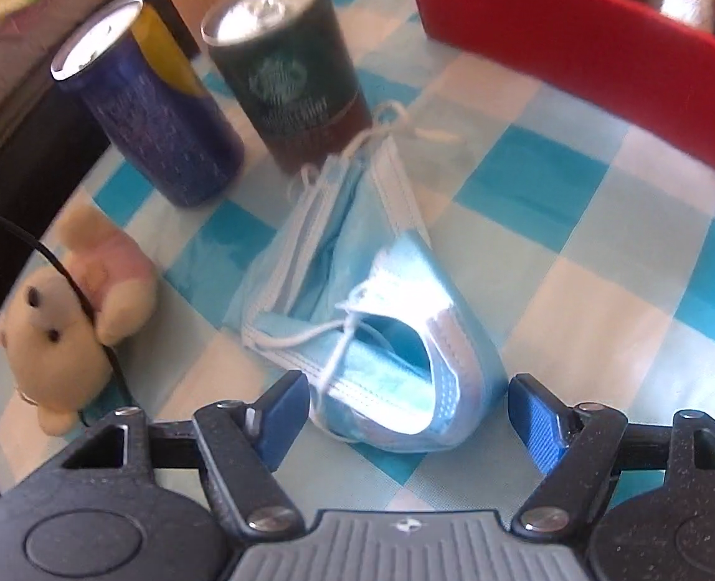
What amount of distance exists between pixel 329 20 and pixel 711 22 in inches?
6.76

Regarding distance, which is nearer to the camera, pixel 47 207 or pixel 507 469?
pixel 507 469

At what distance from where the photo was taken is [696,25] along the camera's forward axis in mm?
139

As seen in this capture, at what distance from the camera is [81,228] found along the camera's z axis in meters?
0.197

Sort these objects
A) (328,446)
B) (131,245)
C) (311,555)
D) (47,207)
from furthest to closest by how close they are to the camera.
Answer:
(47,207) > (131,245) > (328,446) > (311,555)

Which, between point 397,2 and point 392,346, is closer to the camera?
point 392,346

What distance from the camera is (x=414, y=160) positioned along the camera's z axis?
0.219 meters

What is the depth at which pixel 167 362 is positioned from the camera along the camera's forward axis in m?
0.217

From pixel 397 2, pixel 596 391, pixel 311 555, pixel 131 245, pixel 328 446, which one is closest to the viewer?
pixel 311 555

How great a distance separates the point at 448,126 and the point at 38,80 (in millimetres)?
333

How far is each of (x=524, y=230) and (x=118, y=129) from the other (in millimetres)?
187

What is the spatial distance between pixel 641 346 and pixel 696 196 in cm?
7.9

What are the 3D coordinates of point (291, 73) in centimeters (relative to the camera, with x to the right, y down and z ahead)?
(-2.8, -8.4, 16.7)

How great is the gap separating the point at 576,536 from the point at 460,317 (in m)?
0.071

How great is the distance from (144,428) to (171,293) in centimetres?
16.2

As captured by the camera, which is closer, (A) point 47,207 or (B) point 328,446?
(B) point 328,446

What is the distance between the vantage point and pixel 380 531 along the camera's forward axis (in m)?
0.056

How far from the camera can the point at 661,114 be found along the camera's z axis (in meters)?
0.168

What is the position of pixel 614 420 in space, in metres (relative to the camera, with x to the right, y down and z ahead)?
(0.051, 0.027, 0.081)

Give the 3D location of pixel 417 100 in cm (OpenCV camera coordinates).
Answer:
(3.1, -10.3, 23.6)

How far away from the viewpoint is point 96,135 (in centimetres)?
33.0

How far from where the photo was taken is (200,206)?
0.250 metres

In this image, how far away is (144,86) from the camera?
0.567 feet
